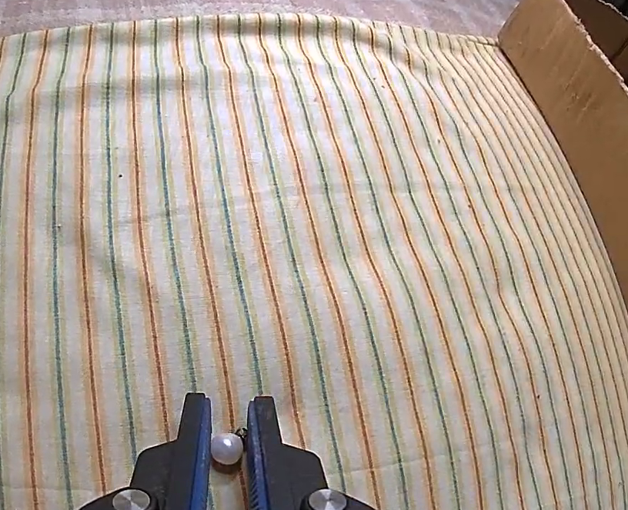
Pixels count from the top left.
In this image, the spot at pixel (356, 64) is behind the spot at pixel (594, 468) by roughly 0.06 metres.
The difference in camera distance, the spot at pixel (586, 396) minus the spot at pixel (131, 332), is 0.04 metres.
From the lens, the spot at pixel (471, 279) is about 0.17 metres away.
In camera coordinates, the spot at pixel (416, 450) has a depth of 0.13 metres.
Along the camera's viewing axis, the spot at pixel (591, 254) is 0.21 metres out.
